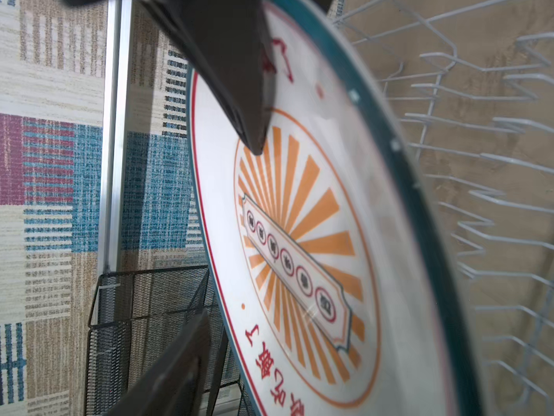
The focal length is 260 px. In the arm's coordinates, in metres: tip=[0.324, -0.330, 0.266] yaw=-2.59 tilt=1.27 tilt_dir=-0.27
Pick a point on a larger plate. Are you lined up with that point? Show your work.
Larger plate: pixel (342, 310)
Spot straight below the gripper: (328, 328)
Offset right in the image ≈ 0.014 m
Offset up in the image ≈ 0.008 m
Image right, in the arm's axes = (cos(yaw), sin(yaw)) = (cos(-2.59), sin(-2.59)) = (-0.852, -0.524)
Image up, in the arm's axes = (-sin(yaw), cos(yaw)) = (0.524, -0.852)
Move = offset right * image right + offset up * image up = 0.014 * (-0.852, -0.524) + 0.008 * (0.524, -0.852) = (-0.008, -0.014) m
Goal = tip + move = (0.324, -0.330) + (-0.008, -0.014) = (0.316, -0.344) m
Distance to move = sqrt((-0.008)^2 + (-0.014)^2) = 0.016 m
Lined up (within 0.02 m)? 0.016 < 0.02, so yes
